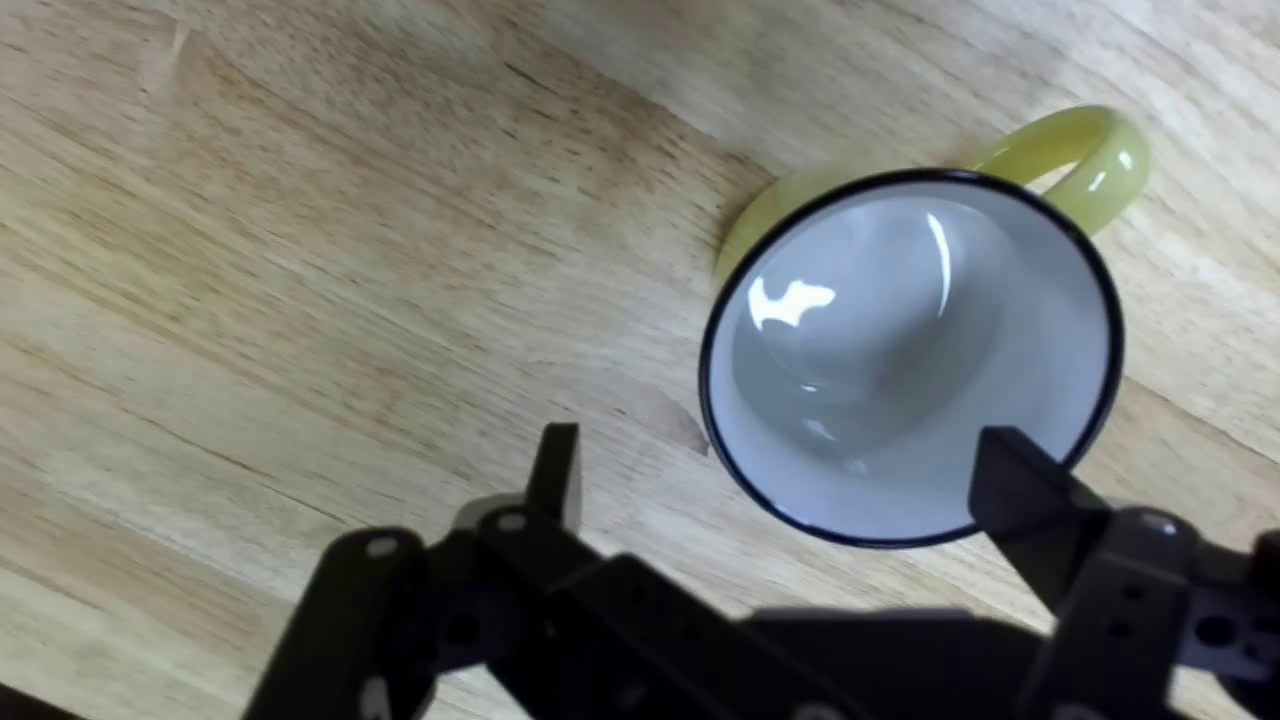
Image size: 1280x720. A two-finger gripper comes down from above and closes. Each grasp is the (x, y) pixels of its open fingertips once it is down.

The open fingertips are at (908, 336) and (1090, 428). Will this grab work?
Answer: Yes

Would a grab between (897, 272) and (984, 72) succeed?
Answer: Yes

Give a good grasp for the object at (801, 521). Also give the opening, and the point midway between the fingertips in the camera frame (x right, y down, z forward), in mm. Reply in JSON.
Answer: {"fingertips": [[735, 167], [804, 262]], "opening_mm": 31, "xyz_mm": [32, -38, 188]}

